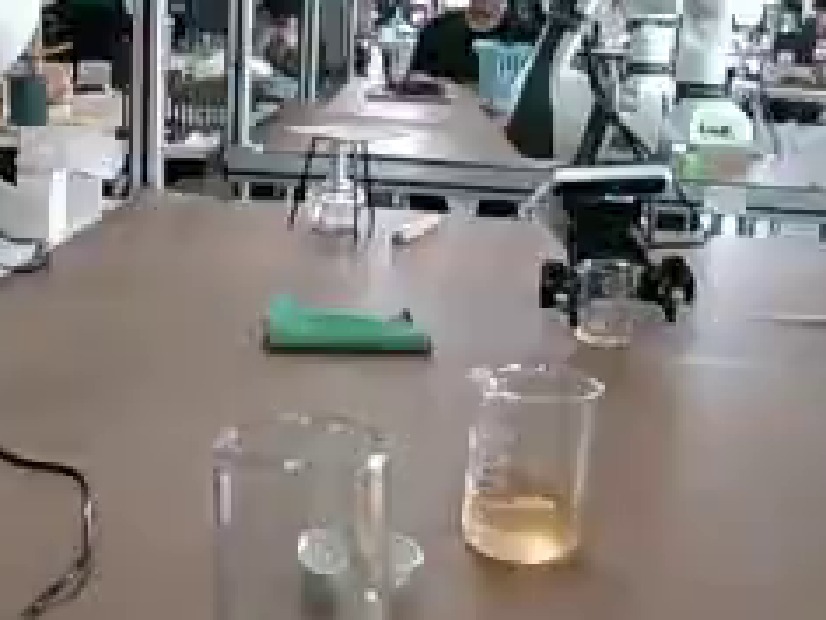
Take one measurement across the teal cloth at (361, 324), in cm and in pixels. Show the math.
Physical size ~ 13.7 cm
Edge pixels: (267, 324), (414, 324)
Size in the image = 414 - 267 = 147 px
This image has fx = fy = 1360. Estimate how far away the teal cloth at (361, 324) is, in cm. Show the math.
Distance from the camera = focal length * physical size / size in the image = 1360 * 13.7 / 147 = 126.7 cm
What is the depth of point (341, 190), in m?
1.78
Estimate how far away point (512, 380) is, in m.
0.80
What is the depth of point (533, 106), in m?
1.45
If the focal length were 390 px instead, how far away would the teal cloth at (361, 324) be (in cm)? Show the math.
Distance from the camera = focal length * physical size / size in the image = 390 * 13.7 / 147 = 36.3 cm
